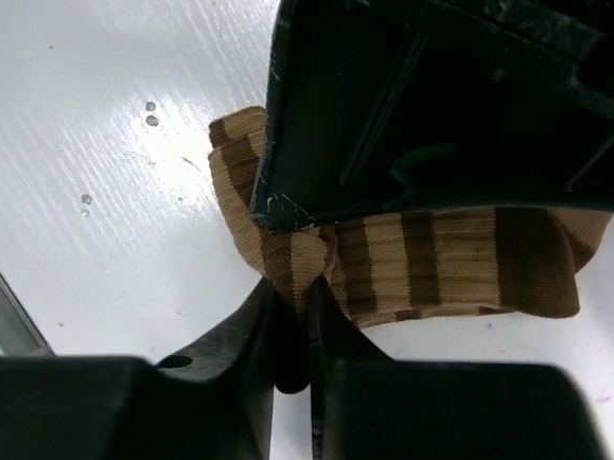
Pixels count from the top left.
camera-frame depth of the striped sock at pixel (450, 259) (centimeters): 14.6
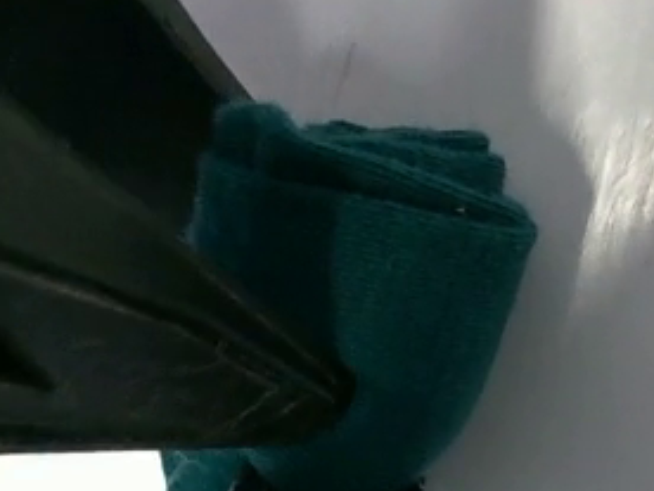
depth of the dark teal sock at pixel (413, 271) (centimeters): 11.4
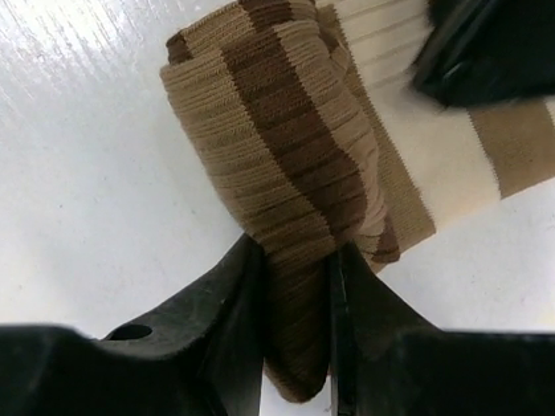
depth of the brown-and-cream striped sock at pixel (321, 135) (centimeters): 11.7
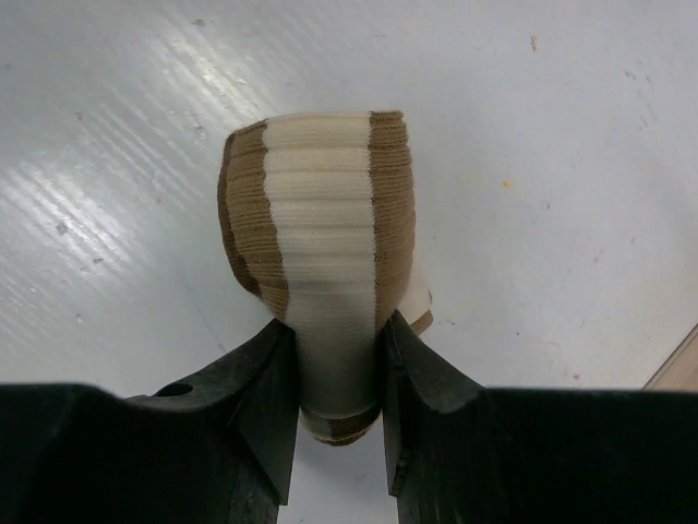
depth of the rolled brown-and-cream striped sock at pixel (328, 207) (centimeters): 9.9
